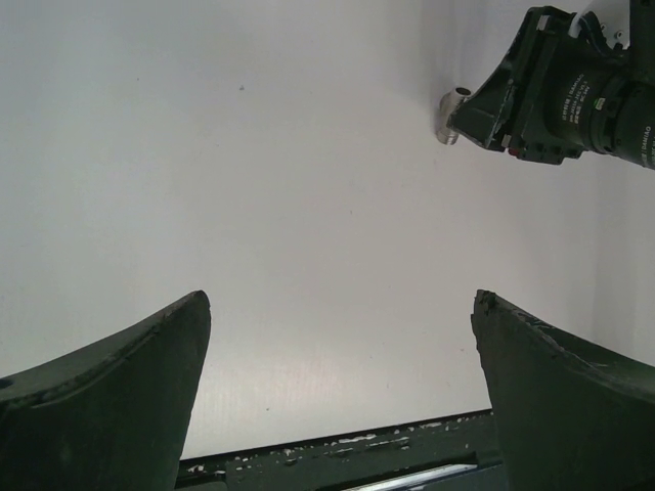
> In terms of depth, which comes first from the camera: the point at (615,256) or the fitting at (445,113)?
the fitting at (445,113)
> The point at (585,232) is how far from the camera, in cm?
around 53.6 centimetres
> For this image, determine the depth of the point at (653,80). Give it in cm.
around 21.5 centimetres
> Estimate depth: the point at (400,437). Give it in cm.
around 42.5 centimetres
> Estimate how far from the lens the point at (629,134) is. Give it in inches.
around 9.7 inches
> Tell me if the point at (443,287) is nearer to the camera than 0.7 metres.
yes
